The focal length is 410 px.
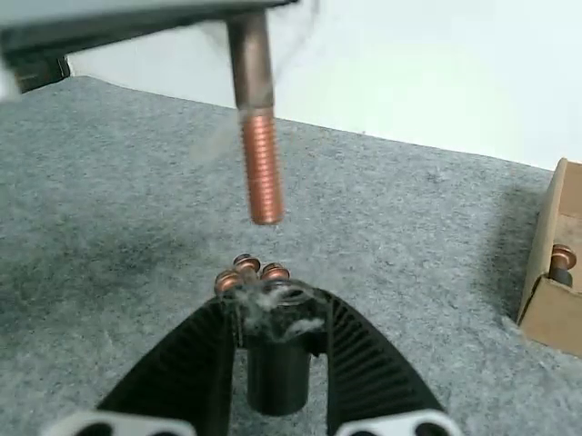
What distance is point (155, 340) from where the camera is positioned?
24.5cm

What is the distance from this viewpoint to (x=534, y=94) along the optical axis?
0.405 meters

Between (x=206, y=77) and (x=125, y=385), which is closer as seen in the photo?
(x=125, y=385)

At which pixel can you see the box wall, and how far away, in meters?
(540, 250), 0.260 meters

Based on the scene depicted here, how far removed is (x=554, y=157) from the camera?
42.7 cm

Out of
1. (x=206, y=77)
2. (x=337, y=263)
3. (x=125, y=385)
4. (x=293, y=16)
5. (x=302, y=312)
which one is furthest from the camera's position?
(x=206, y=77)

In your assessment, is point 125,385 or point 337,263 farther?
point 337,263

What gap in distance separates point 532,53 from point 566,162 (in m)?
0.128

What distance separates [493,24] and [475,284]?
260 mm

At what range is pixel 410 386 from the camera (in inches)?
3.39

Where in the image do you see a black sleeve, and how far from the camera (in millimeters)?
(276, 363), 111 millimeters

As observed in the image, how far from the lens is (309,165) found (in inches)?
17.44

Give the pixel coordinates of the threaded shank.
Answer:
[262,173]

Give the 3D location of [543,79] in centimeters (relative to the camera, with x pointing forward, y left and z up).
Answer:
(39.5, -23.2, 13.4)

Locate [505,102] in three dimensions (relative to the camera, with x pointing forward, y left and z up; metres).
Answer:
(0.421, -0.207, 0.119)

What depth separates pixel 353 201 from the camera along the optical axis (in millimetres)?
383

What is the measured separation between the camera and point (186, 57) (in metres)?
0.575

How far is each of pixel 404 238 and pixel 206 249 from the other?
0.159 m

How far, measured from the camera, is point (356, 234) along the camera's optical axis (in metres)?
0.340

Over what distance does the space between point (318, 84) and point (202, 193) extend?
0.217 metres
